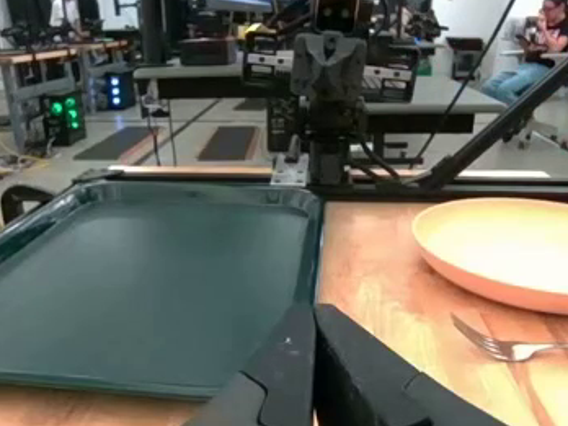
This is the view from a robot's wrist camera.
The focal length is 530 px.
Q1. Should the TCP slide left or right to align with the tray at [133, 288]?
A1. Left.

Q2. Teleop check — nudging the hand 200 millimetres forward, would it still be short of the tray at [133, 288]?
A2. Yes.

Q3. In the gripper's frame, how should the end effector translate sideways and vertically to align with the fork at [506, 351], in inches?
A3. Right by 7.2 inches / down by 6.5 inches.

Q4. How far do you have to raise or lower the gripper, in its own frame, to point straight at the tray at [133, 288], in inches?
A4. Down by 6.5 inches.

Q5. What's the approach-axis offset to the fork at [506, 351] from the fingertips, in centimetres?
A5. 26.6 centimetres.

